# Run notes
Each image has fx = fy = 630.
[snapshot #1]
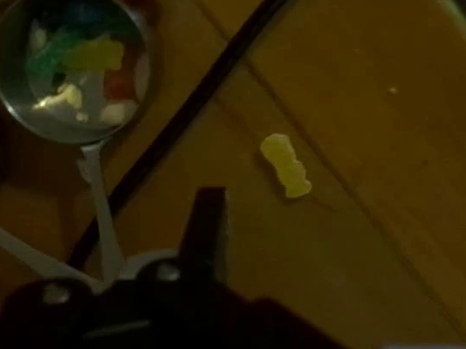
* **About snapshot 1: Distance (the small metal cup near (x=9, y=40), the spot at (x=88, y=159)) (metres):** 0.057
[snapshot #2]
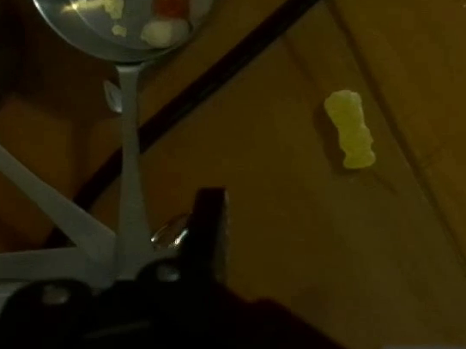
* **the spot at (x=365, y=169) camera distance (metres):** 0.229
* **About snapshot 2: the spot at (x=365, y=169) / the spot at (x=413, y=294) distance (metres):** 0.054
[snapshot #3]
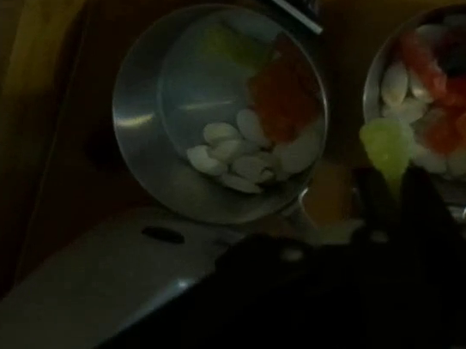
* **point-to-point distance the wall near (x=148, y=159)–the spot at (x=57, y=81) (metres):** 0.072
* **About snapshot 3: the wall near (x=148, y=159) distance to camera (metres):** 0.260
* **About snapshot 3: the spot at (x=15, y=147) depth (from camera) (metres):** 0.293
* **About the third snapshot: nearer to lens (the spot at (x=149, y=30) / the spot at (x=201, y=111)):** spot at (x=149, y=30)
